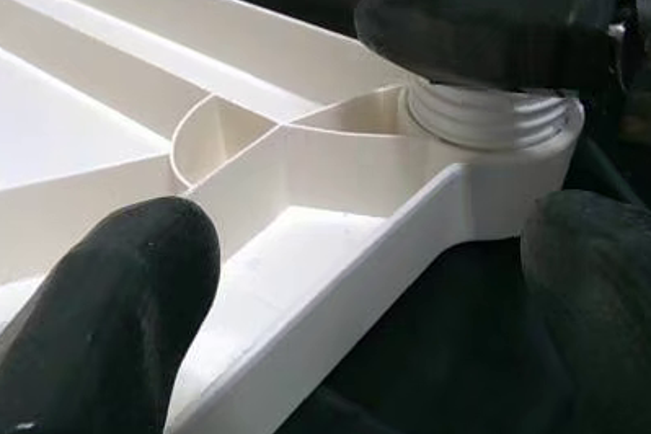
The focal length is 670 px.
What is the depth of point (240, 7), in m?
0.255
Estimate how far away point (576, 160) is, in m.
0.206
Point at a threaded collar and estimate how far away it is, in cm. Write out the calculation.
Pixel: (487, 113)
Opposite edges: (406, 107), (563, 129)
Size in the image = √((563 - 406)² + (129 - 107)²) = 159 px
Physical size ≈ 4.1 cm
Depth = focal length · physical size / size in the image = 670 · 4.1 / 159 = 17.3 cm
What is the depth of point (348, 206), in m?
0.199
